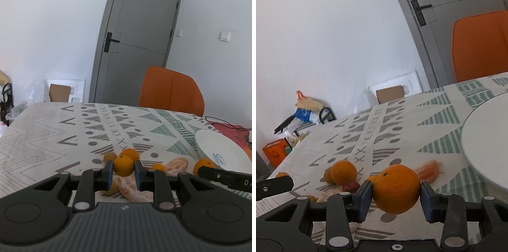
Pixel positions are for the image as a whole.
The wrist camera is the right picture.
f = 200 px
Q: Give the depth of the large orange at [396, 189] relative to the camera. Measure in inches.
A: Approx. 4.6 in
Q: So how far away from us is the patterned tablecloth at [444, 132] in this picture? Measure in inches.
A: Approx. 11.6 in
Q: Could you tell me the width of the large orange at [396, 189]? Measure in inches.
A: Approx. 1.3 in
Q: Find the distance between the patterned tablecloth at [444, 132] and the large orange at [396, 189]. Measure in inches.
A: Approx. 7.8 in
